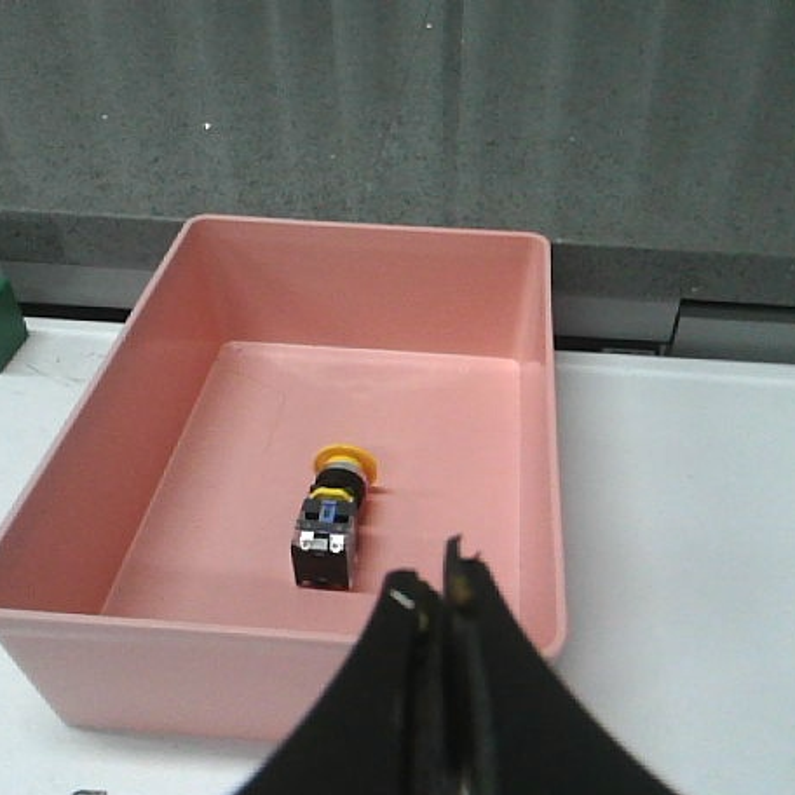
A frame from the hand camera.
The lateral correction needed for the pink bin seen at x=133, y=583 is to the left.
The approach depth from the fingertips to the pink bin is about thirty centimetres.
